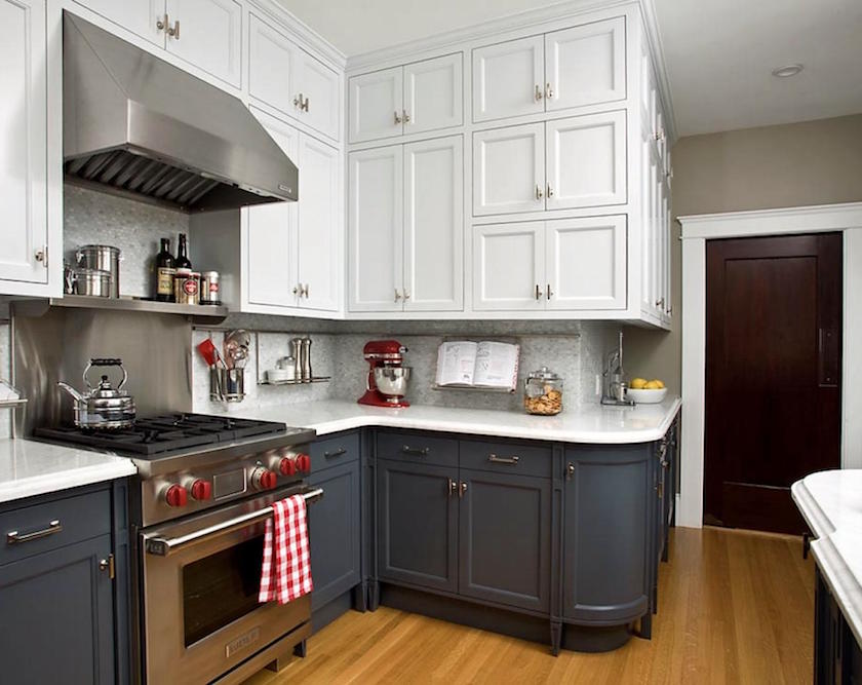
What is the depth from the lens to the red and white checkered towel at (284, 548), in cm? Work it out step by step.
Opposite edges: (285, 498), (284, 604)
True span across the line of sight ~ 37.5 cm
Apparent span = sqrt((285 - 284)**2 + (604 - 498)**2) = 106 px
Focal length ~ 610 px
Depth = focal length * true span / apparent span = 610 * 37.5 / 106 = 215.8 cm
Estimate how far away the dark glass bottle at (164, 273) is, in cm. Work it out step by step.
Opposite edges: (164, 237), (164, 301)
True span across the line of sight ~ 26.0 cm
Apparent span = 301 - 237 = 64 px
Depth = focal length * true span / apparent span = 610 * 26.0 / 64 = 247.8 cm
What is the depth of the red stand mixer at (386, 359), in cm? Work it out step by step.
Opposite edges: (383, 339), (383, 407)
True span across the line of sight ~ 35.6 cm
Apparent span = 407 - 339 = 68 px
Depth = focal length * true span / apparent span = 610 * 35.6 / 68 = 319.4 cm
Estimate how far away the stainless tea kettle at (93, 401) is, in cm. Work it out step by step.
Opposite edges: (57, 383), (126, 383)
True span across the line of sight ~ 23.5 cm
Apparent span = 126 - 57 = 69 px
Depth = focal length * true span / apparent span = 610 * 23.5 / 69 = 207.8 cm
